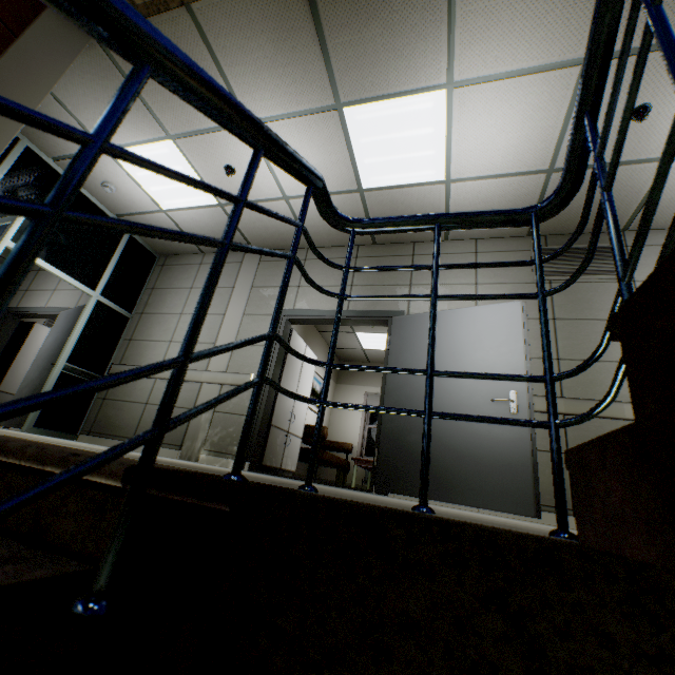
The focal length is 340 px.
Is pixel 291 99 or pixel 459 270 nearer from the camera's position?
pixel 291 99

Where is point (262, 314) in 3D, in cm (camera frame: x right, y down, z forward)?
(-111, -33, 496)

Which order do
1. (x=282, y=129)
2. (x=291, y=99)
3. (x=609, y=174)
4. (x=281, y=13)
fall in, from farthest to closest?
(x=282, y=129)
(x=291, y=99)
(x=281, y=13)
(x=609, y=174)

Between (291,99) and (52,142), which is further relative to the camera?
(52,142)

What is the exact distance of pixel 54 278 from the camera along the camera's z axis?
6754mm

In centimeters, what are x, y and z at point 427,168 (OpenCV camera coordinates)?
(98, -184, 366)

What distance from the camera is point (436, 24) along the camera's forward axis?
2.55 meters

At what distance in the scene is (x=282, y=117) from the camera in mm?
3418

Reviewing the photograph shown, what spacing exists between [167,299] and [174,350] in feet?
3.48

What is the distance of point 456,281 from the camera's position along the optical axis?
435cm

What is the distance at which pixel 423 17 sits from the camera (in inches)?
99.3

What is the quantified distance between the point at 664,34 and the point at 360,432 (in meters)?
8.75

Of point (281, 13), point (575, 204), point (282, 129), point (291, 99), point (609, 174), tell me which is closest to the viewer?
point (609, 174)

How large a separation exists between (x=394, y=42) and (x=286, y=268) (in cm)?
282

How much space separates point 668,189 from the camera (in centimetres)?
345

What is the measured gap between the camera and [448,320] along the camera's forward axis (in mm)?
3830

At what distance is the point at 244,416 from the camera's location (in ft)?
14.2

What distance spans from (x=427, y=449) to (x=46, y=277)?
8667 millimetres

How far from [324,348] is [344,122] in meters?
5.77

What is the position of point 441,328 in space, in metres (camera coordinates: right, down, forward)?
(1.18, -0.10, 3.83)

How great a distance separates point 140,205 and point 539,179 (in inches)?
206

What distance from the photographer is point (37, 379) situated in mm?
5238
